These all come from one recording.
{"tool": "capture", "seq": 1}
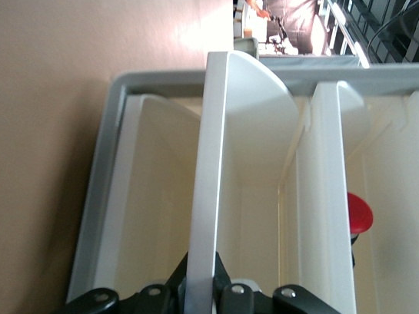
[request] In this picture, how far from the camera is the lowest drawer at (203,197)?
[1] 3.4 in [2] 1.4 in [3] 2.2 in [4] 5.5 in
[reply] 4
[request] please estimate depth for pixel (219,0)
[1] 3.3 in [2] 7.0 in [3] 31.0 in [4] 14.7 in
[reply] 3
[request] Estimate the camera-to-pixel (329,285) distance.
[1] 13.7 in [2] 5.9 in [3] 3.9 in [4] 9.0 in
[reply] 2
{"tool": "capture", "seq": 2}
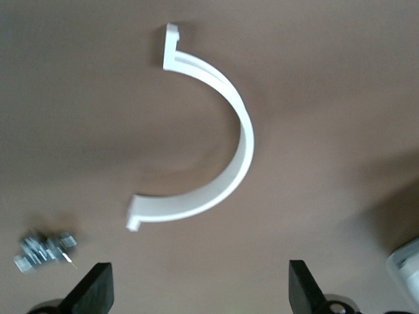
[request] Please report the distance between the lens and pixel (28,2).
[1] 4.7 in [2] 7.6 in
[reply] 2
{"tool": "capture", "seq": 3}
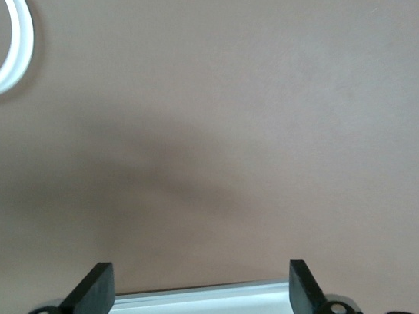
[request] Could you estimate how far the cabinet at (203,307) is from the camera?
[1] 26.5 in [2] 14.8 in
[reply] 2
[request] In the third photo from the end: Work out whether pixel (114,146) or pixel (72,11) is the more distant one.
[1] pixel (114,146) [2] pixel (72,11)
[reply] 1
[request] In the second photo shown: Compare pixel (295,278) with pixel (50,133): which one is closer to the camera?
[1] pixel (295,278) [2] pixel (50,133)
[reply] 1
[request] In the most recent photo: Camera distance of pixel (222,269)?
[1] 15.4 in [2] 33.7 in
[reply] 1
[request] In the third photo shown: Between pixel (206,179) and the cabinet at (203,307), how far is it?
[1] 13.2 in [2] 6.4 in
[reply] 2
